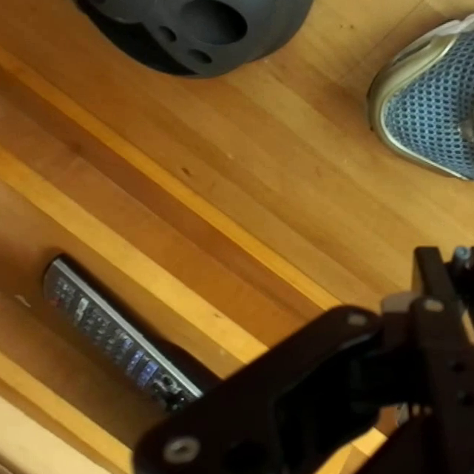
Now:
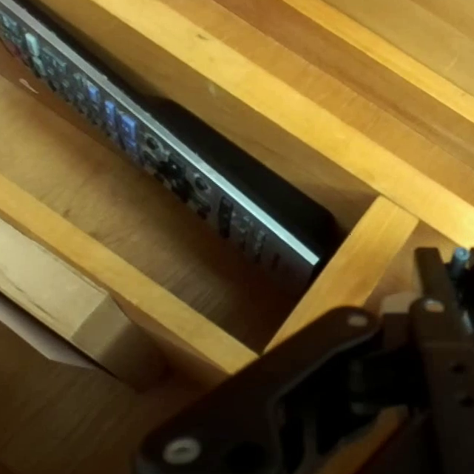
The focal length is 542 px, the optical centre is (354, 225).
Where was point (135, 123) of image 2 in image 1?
[158, 367]
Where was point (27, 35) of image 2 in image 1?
[82, 299]
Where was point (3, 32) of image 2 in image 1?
[55, 290]
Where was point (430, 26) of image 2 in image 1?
[339, 273]
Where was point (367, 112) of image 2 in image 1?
[286, 322]
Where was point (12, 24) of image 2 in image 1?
[70, 289]
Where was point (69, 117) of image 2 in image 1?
[56, 327]
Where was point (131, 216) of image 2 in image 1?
[101, 413]
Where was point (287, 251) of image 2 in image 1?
hidden
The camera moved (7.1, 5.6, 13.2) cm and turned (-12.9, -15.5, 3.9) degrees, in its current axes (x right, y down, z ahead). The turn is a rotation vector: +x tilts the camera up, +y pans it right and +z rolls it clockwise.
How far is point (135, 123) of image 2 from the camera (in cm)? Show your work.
Match in image 1: (158, 367)
Lens distortion: small
Corrected for the turn = (158, 367) rotated by (12.9, 15.5, -3.9) degrees = (322, 244)
Parallax in x = 322 − 135 = 187 px
Pixels from centre = 322 − 354 = -32 px
Depth = (focal length × move right − pixels from centre × move ahead) / parallax = (542 × 7.1 − (-32) × 13.2) / 187 = (3848.2 − (-422.4)) / 187 = 4270.6 / 187 = 22.8 cm
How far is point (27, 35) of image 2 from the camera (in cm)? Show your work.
Match in image 1: (82, 299)
Lens distortion: small
Corrected for the turn = (82, 299) rotated by (12.9, 15.5, -3.9) degrees = (250, 187)
Parallax in x = 250 − 27 = 223 px
Pixels from centre = 250 − 354 = -104 px
Depth = (focal length × move right − pixels from centre × move ahead) / parallax = (542 × 7.1 − (-104) × 13.2) / 223 = (3848.2 − (-1372.8)) / 223 = 5221 / 223 = 23.4 cm
